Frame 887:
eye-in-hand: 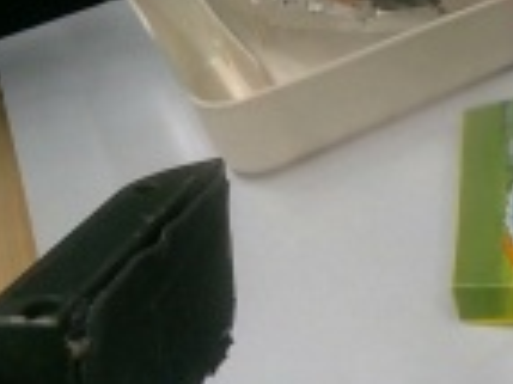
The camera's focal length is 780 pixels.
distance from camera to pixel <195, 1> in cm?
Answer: around 46.7 cm
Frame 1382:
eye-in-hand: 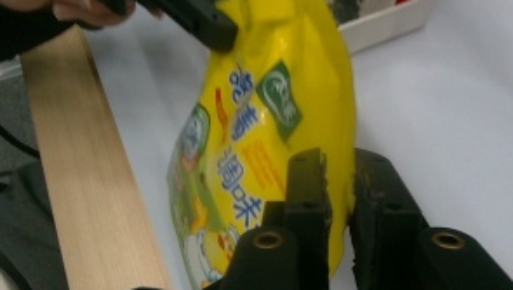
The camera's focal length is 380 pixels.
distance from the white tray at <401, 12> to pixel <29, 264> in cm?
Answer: around 37.7 cm
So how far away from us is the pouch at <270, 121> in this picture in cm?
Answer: around 15.6 cm
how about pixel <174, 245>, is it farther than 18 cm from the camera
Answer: yes
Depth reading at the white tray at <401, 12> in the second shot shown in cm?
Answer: around 31.8 cm
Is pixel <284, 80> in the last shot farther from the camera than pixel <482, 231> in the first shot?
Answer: no
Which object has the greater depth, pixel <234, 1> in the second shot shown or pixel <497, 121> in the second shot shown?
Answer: pixel <497, 121> in the second shot shown
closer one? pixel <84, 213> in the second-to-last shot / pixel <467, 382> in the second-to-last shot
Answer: pixel <467, 382> in the second-to-last shot
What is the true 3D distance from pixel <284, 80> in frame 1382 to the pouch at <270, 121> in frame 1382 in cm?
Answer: around 2.1 cm
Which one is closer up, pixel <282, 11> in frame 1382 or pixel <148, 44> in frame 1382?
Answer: pixel <282, 11> in frame 1382
